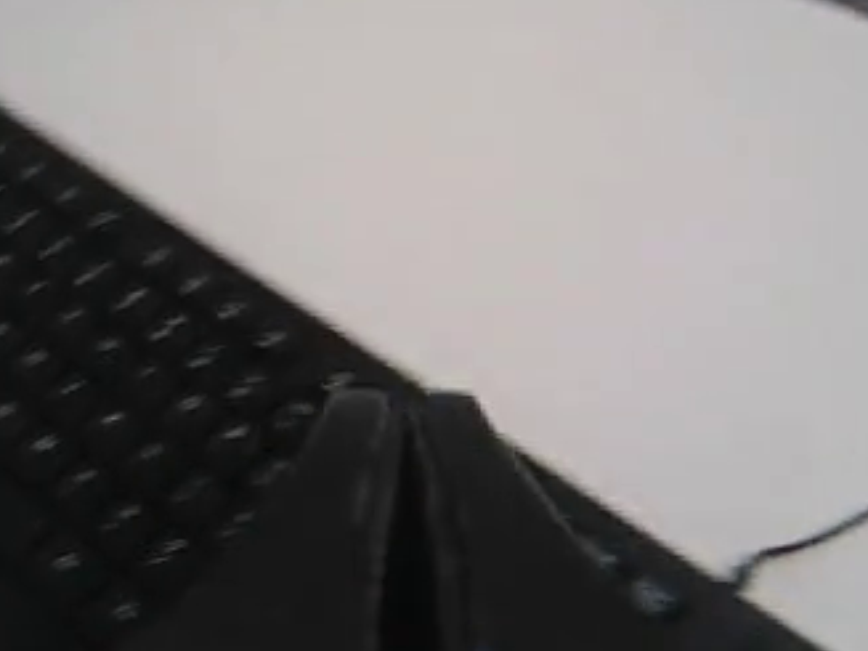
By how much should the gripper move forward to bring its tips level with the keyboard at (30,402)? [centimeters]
Roughly 26.2 centimetres
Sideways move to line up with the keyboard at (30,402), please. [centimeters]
Left by 11.0 centimetres
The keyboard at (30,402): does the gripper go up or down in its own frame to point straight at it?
Down
